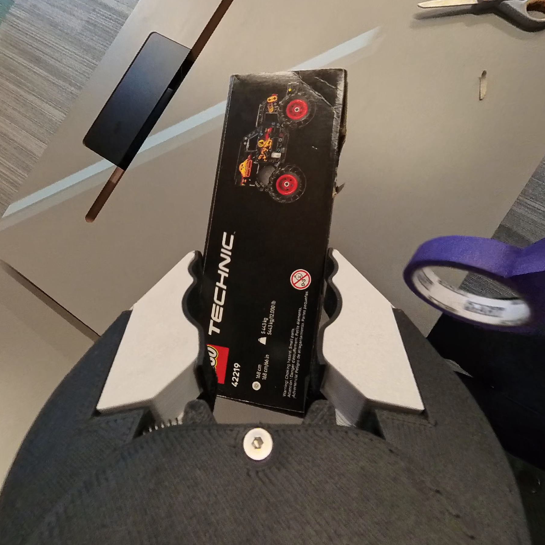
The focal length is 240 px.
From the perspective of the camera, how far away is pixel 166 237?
0.425 metres

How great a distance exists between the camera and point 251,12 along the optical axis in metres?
0.444

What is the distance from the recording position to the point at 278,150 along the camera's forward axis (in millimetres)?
143

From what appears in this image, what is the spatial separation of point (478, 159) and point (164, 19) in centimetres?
61.0

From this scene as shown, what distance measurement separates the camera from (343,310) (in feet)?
0.295

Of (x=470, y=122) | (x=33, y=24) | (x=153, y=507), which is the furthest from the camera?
(x=33, y=24)

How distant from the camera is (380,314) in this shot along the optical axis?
8.8 centimetres

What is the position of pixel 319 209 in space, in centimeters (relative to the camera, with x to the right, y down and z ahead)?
(2.6, -3.5, 13.7)

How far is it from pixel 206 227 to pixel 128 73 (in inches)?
13.55

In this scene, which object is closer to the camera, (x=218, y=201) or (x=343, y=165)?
(x=218, y=201)

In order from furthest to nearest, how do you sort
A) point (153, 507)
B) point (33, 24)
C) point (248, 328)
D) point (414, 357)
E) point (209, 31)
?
point (33, 24) → point (209, 31) → point (248, 328) → point (414, 357) → point (153, 507)

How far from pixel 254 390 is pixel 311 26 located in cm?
58.0

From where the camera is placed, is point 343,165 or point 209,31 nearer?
point 343,165

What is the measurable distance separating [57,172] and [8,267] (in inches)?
9.15

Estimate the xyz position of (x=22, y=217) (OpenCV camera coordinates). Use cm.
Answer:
(-48.5, -10.6, 45.9)

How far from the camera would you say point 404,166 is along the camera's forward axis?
393 mm

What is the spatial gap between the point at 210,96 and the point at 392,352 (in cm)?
52.0

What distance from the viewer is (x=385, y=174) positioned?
395mm

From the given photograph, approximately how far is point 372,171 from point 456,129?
0.457 feet

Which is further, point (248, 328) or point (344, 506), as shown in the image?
point (248, 328)

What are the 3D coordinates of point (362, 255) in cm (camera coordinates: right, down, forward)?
(14.1, -2.6, 38.8)

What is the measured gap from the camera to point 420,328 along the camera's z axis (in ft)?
1.211

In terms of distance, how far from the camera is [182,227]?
42.4 centimetres
